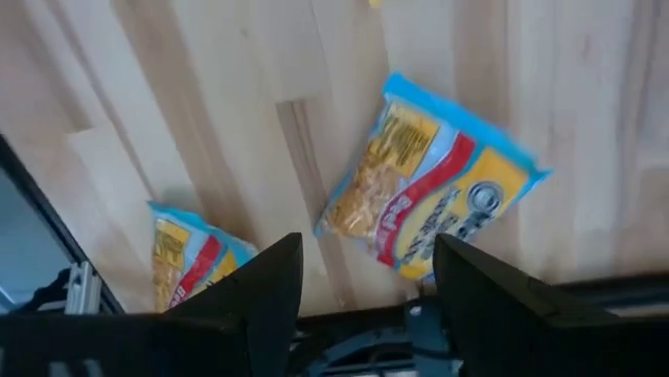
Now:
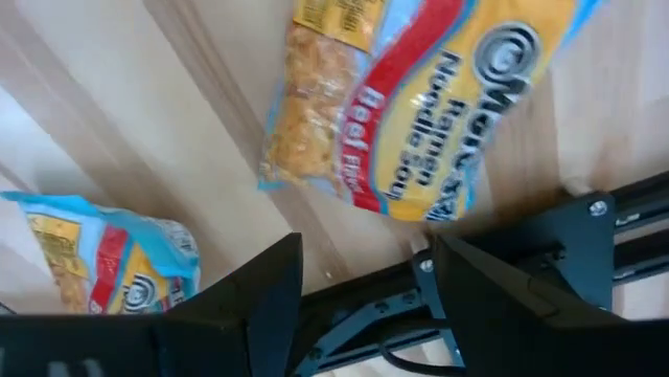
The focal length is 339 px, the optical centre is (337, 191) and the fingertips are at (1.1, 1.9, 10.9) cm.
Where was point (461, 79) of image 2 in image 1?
[458, 203]
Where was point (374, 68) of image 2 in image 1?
[410, 186]
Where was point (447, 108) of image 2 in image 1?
[448, 217]
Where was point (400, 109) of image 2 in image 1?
[420, 212]
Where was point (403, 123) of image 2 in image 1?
[420, 220]
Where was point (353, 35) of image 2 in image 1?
[401, 168]
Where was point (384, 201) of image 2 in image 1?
[398, 263]
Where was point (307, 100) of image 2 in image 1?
[365, 194]
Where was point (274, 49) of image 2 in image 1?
[347, 154]
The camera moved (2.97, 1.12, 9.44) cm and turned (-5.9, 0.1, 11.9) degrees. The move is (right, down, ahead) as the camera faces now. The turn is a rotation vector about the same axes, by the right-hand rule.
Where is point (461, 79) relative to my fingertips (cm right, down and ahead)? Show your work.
In image 1: (458, 203)
Lens distortion: small
Without the rotation = (458, 203) rotated by (5.9, -0.1, -11.9) degrees = (454, 143)
Shift in y = 143 − 79 = 64 px
Pixels from centre = 143 − 191 = -48 px
Depth = (focal length × move down − pixels from centre × move ahead) ÷ shift = (339 × 1.12 − (-48) × 9.44) ÷ 64 = (379.68 − (-453.12)) ÷ 64 = 832.8 ÷ 64 = 13.0 cm
Right of the camera = (x − centre x) × depth ÷ focal length = (461 − 337) × 13.0 ÷ 339 = 4.8 cm
Down from the camera = (y − centre y) × depth ÷ focal length = (79 − 191) × 13.0 ÷ 339 = -4.3 cm
Offset = (right, down, depth) − fingertips = (4.8, -4.3, 13.0) − (1.1, 1.9, 10.9) = (3.7, -6.2, 2.1) cm
If I closed now, would that point be between the fingertips? no
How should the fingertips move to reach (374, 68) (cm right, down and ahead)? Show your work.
In image 1: (410, 186)
Lens distortion: small
Without the rotation = (410, 186) rotated by (5.9, -0.1, -11.9) degrees = (404, 136)
Shift in y = 136 − 68 = 68 px
Pixels from centre = 136 − 191 = -55 px
Depth = (focal length × move down − pixels from centre × move ahead) ÷ shift = (339 × 1.12 − (-55) × 9.44) ÷ 68 = (379.68 − (-519.2)) ÷ 68 = 898.88 ÷ 68 = 13.2 cm
Right of the camera = (x − centre x) × depth ÷ focal length = (374 − 337) × 13.2 ÷ 339 = 1.4 cm
Down from the camera = (y − centre y) × depth ÷ focal length = (68 − 191) × 13.2 ÷ 339 = -4.8 cm
Offset = (right, down, depth) − fingertips = (1.4, -4.8, 13.2) − (1.1, 1.9, 10.9) = (0.3, -6.7, 2.3) cm
If I closed now, would that point be between the fingertips? no
